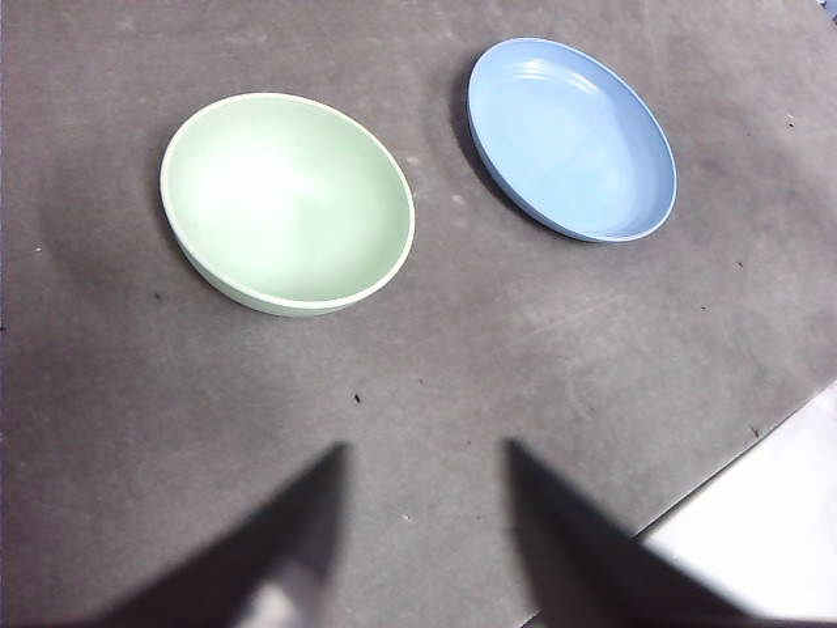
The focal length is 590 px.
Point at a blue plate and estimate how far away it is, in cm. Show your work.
Location: (572, 139)
Endpoints: (481, 54), (657, 230)
Size in pixels = √((657 − 481)² + (230 − 54)²) = 249 px
Real size ≈ 20.0 cm
Depth = focal length × real size ÷ size in pixels = 590 × 20.0 ÷ 249 = 47.4 cm
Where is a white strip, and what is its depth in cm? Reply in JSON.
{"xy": [770, 525], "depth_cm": 43.3}
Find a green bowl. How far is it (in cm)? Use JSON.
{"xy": [288, 200], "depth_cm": 37.4}
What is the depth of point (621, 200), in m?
0.503
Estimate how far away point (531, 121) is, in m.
0.503
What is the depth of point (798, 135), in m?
0.683
